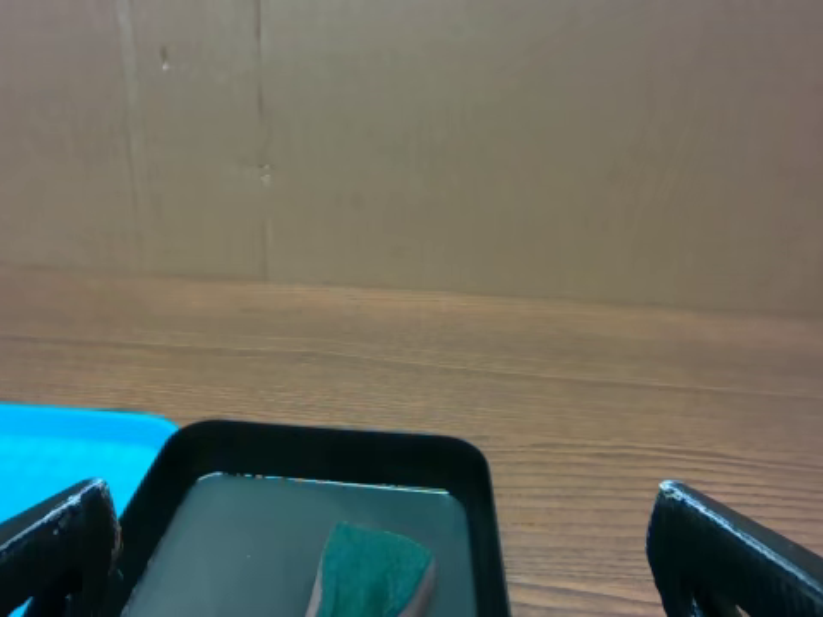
Operator: you're the gripper. is the sponge less than 3.3 in from your fingertips?
a) No
b) Yes
Robot: a) No
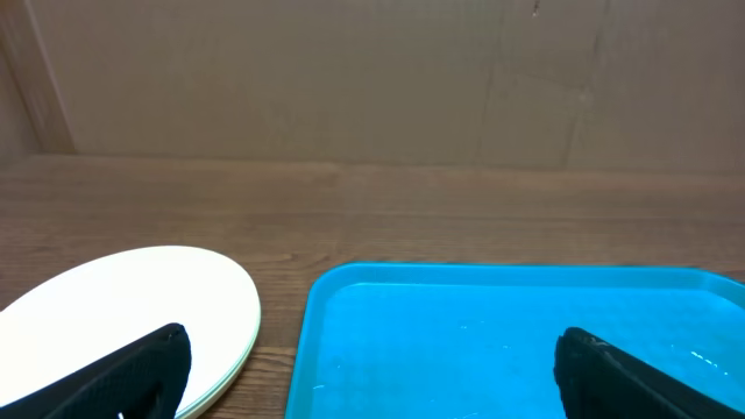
Operator: you're the gripper. is the tray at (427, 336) less than 20 in from your fingertips?
a) Yes
b) No
Robot: a) Yes
